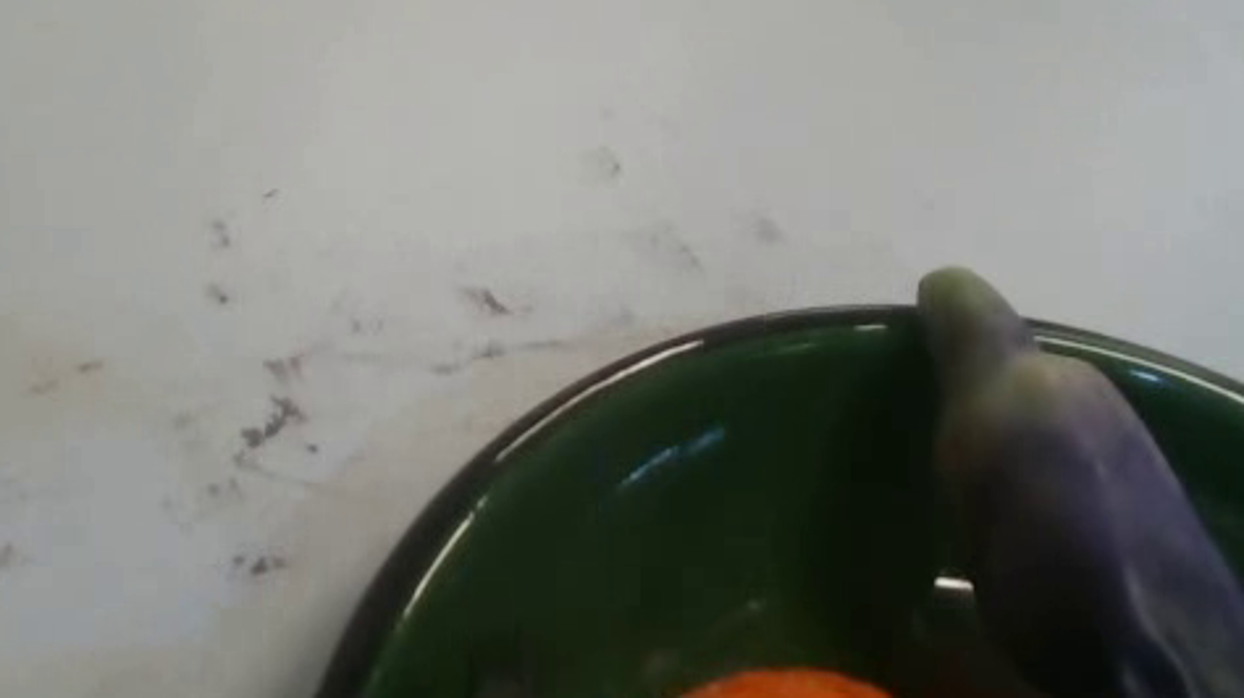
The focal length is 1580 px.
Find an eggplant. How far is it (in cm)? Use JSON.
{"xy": [1103, 583], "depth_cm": 21.9}
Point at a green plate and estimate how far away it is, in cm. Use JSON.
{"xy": [712, 507], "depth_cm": 24.7}
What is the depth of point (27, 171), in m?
0.275
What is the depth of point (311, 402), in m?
0.260
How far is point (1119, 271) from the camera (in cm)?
32.6
